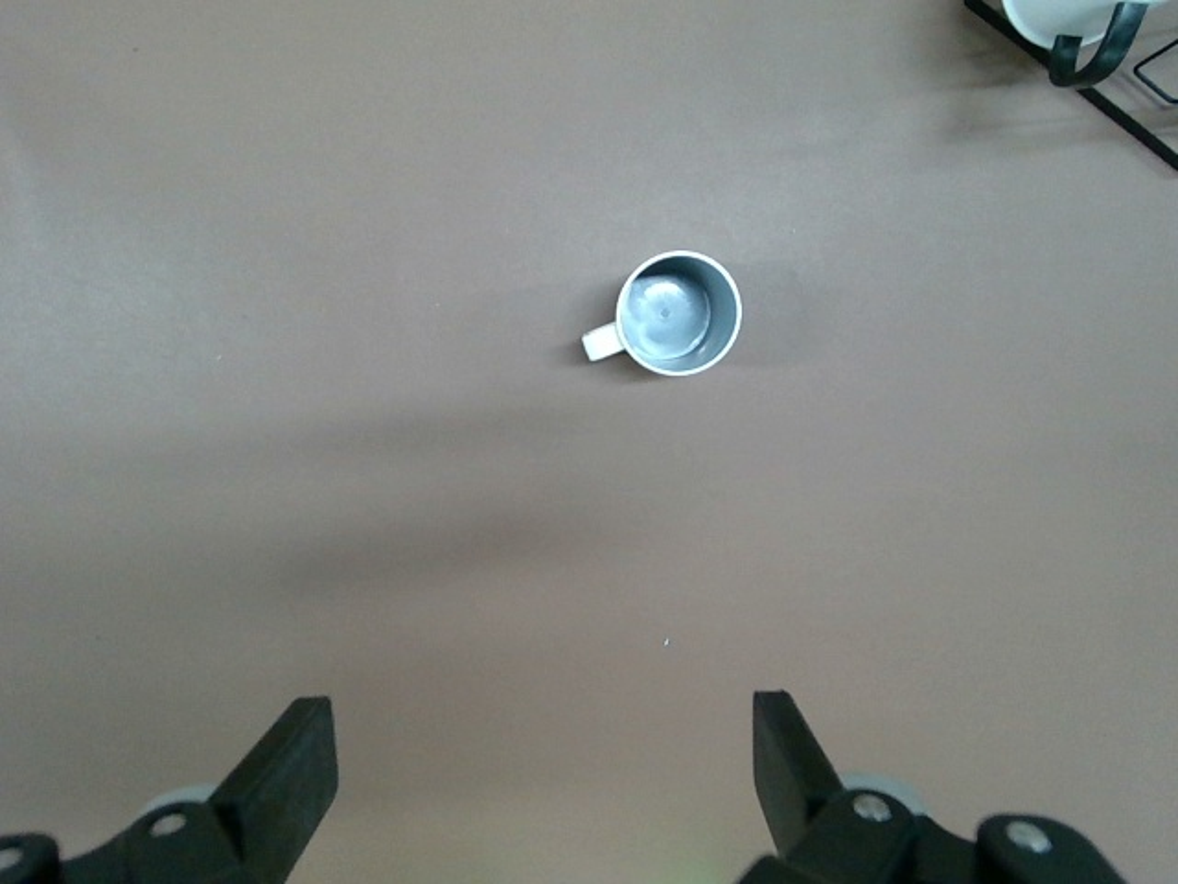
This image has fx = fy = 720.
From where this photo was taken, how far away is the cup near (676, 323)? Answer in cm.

approx. 56.0 cm

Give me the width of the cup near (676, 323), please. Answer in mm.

approx. 95 mm

